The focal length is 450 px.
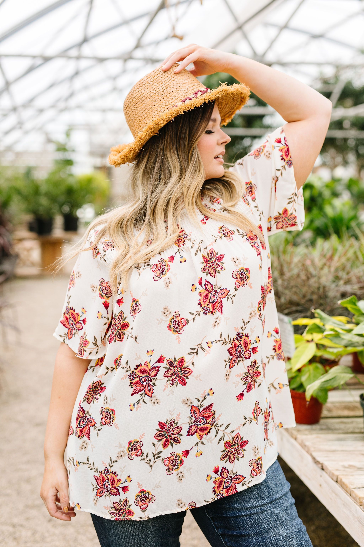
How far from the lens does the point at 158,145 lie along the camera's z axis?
1.15 meters

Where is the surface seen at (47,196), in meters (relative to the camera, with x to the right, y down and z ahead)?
(-2.35, -1.34, 7.84)

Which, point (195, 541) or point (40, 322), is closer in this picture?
point (195, 541)

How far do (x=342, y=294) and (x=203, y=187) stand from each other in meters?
1.26

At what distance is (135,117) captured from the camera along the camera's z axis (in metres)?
1.17

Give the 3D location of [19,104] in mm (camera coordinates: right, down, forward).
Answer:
(-2816, -2924, 7793)

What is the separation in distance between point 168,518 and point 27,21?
5.16 metres

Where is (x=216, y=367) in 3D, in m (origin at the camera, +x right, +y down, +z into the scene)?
(0.07, 0.20, 0.98)

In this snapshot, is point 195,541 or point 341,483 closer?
point 341,483

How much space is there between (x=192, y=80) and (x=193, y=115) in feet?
0.34

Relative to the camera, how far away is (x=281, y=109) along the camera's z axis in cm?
126

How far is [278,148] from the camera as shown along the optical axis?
3.94 feet

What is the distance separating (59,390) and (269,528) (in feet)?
1.86

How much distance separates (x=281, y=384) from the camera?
1198mm

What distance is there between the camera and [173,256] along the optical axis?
1014mm

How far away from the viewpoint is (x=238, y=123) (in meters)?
12.3

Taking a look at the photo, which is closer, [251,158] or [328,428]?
[251,158]

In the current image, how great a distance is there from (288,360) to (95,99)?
9.04m

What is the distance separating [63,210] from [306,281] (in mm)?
6660

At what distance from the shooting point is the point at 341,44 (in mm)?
7898

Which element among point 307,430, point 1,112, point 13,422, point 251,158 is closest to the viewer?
point 251,158

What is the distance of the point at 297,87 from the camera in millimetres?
1246

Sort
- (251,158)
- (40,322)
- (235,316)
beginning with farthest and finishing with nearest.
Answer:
(40,322) → (251,158) → (235,316)
